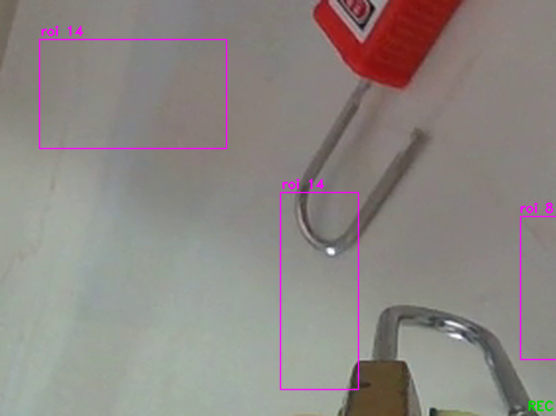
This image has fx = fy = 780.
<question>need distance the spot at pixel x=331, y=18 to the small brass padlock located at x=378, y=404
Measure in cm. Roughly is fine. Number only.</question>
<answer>18</answer>
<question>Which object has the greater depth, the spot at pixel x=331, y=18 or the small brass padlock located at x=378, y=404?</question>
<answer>spot at pixel x=331, y=18</answer>
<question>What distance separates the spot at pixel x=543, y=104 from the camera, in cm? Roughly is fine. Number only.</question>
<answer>19</answer>
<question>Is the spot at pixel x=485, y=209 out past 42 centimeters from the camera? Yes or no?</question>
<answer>No</answer>
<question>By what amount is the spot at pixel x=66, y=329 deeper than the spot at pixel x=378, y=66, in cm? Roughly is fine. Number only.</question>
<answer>21</answer>
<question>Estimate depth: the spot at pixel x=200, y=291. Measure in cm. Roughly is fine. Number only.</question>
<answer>33</answer>
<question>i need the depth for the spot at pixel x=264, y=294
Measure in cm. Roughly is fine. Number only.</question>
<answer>29</answer>
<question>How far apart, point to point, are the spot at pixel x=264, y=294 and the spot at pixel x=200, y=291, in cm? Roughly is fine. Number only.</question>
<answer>5</answer>
